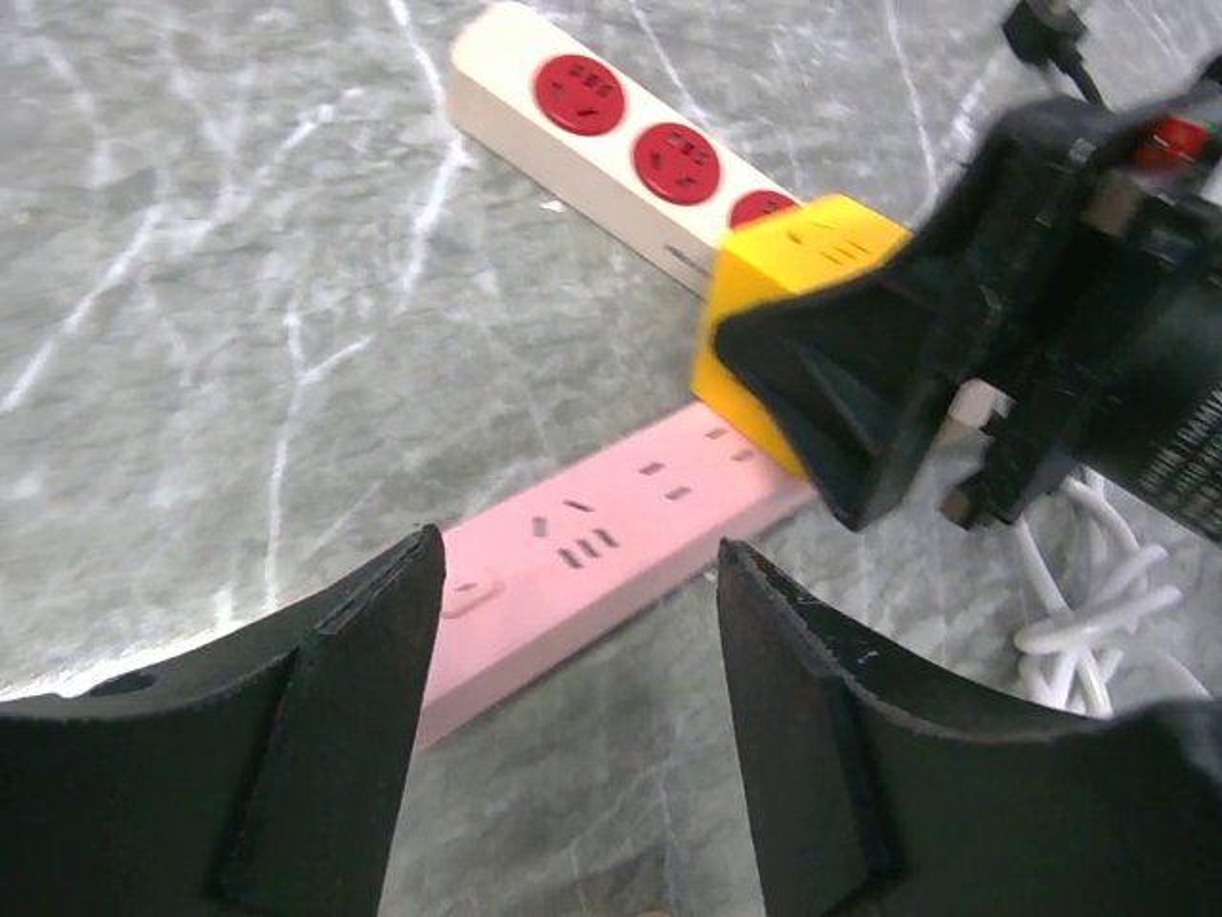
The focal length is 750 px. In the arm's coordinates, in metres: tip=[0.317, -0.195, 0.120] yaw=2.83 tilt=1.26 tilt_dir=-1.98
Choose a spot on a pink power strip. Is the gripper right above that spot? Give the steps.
Pink power strip: pixel (566, 558)
Where the gripper would land: (517, 608)
Offset right in the image ≈ 0.014 m
Offset up in the image ≈ 0.016 m
Image right, in the arm's axes = (cos(yaw), sin(yaw)) = (cos(2.83), sin(2.83)) = (-0.952, 0.307)
Image up, in the arm's axes = (-sin(yaw), cos(yaw)) = (-0.307, -0.952)
Move = offset right * image right + offset up * image up = 0.014 * (-0.952, 0.307) + 0.016 * (-0.307, -0.952) = (-0.018, -0.011) m
Goal = tip + move = (0.317, -0.195) + (-0.018, -0.011) = (0.299, -0.206) m
Distance to move = sqrt((-0.018)^2 + (-0.011)^2) = 0.021 m
Lined up (within 0.02 m)? 0.021 >= 0.02, so no
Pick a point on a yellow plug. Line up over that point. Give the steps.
Yellow plug: pixel (812, 247)
Where the gripper would land: (517, 608)
Offset right in the image ≈ 0.073 m
Offset up in the image ≈ 0.103 m
Image right, in the arm's axes = (cos(yaw), sin(yaw)) = (cos(2.83), sin(2.83)) = (-0.952, 0.307)
Image up, in the arm's axes = (-sin(yaw), cos(yaw)) = (-0.307, -0.952)
Move = offset right * image right + offset up * image up = 0.073 * (-0.952, 0.307) + 0.103 * (-0.307, -0.952) = (-0.101, -0.076) m
Goal = tip + move = (0.317, -0.195) + (-0.101, -0.076) = (0.216, -0.271) m
Distance to move = sqrt((-0.101)^2 + (-0.076)^2) = 0.126 m
Lined up before moving (within 0.02 m)? 0.126 >= 0.02, so no
